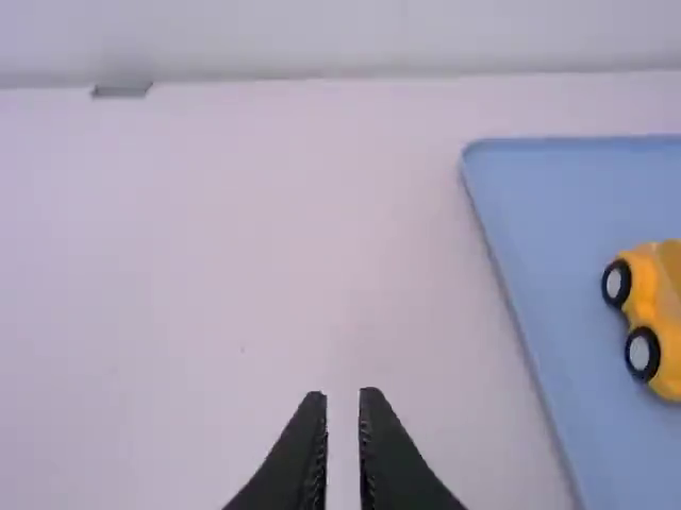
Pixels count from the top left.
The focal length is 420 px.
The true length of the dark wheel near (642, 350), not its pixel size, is 29 mm.
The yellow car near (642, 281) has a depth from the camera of 235 mm.
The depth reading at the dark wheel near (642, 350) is 222 mm.
